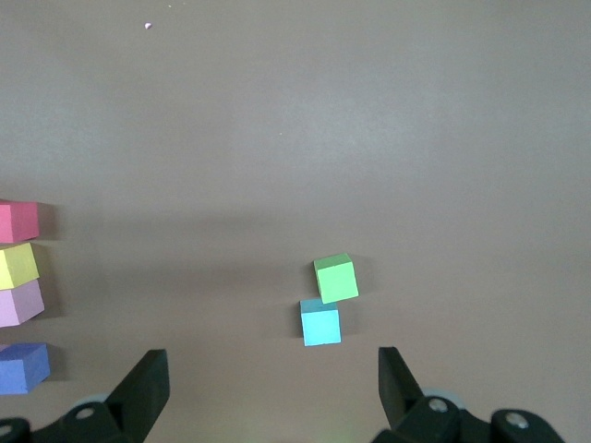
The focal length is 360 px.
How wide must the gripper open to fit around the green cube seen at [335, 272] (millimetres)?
59 millimetres.
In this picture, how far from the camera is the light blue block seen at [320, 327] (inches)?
23.3 inches.
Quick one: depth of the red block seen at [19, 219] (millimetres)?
561 millimetres.
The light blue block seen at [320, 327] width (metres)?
0.059 metres.
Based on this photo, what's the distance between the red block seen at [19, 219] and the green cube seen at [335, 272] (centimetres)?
50.9 centimetres.
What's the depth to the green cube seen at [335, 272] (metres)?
0.572 metres.
